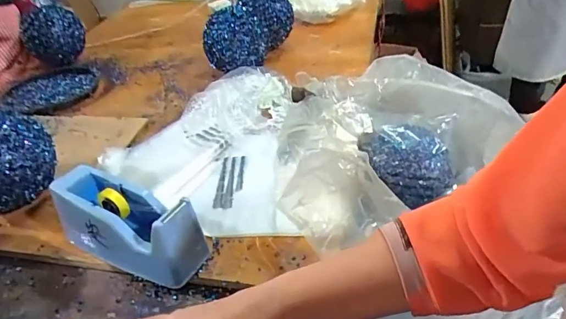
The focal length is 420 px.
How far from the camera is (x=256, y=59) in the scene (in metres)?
0.928

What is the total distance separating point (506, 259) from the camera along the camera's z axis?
0.326 meters

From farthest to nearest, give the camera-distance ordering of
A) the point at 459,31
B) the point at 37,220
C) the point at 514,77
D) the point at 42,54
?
the point at 459,31 → the point at 514,77 → the point at 42,54 → the point at 37,220

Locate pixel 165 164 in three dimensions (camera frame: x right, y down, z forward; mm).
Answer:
(-200, 8, 717)

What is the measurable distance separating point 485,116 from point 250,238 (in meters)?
0.432

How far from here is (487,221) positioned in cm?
31.7

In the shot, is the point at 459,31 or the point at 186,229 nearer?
the point at 186,229

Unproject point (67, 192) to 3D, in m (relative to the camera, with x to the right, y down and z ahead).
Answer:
(-0.272, 0.041, 0.532)

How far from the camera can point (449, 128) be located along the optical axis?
0.678 m

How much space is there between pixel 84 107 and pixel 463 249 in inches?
32.35

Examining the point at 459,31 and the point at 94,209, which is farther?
the point at 459,31

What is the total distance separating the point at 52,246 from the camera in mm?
578

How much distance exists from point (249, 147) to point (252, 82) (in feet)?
0.613

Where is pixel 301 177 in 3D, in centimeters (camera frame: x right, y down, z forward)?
(2.1, 2.1, 48.5)

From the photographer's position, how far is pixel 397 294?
1.185 feet

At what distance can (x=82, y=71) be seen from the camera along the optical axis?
1060mm

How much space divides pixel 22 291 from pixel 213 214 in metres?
0.259

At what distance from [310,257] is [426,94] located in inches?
14.42

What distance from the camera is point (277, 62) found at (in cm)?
103.7

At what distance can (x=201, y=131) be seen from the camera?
2.578 ft

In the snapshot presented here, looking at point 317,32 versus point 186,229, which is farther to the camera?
point 317,32

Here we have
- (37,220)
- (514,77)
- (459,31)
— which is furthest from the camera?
(459,31)

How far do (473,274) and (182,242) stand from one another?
304 millimetres
